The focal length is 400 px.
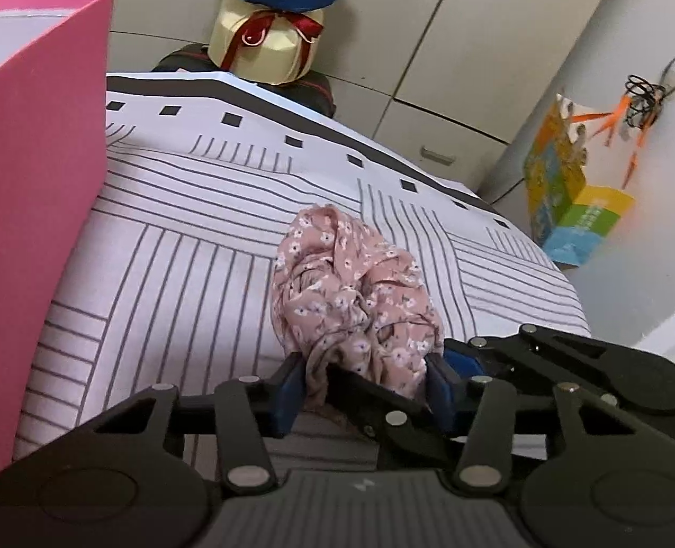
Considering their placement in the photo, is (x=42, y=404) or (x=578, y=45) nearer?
(x=42, y=404)

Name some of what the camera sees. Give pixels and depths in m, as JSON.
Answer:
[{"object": "striped table cover", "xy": [172, 261], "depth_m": 0.188}, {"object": "crumpled pink floral cloth", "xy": [352, 309], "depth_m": 0.145}, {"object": "colourful paper bag", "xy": [575, 192], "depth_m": 0.511}]

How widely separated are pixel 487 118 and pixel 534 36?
0.816 ft

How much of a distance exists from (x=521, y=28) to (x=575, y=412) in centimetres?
92.0

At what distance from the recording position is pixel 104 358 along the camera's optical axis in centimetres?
14.5

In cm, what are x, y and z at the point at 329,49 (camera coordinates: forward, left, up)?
(76.0, 2.4, 48.5)

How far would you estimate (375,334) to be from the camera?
0.146 meters

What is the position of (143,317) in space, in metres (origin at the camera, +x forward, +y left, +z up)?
(0.164, 0.088, -0.020)

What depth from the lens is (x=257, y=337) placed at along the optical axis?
0.180 m

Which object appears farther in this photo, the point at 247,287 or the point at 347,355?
the point at 247,287

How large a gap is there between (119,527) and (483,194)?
1.140m

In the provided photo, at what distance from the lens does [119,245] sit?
181mm

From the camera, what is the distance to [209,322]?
0.577ft

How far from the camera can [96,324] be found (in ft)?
0.501

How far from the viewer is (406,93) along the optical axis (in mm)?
841

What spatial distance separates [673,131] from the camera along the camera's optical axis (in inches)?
17.45

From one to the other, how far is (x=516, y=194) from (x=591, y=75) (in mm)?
357

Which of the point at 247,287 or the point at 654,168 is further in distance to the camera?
the point at 654,168
